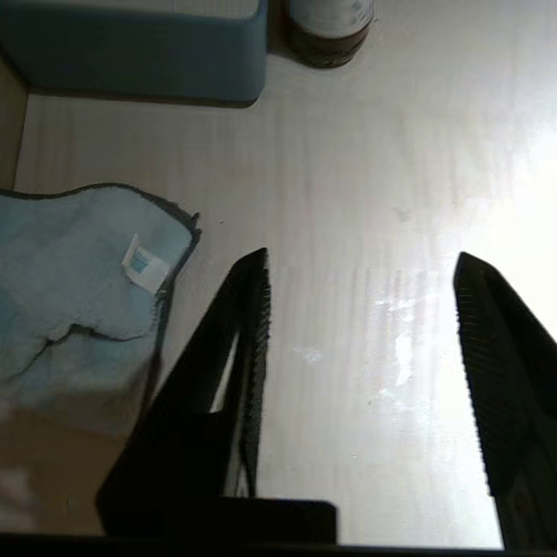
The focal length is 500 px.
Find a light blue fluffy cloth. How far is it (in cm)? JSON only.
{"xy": [56, 323], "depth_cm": 27.0}
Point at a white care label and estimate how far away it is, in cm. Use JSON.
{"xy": [145, 269], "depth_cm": 30.2}
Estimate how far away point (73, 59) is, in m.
0.304
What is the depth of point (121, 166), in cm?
34.1
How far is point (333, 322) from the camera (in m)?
0.338
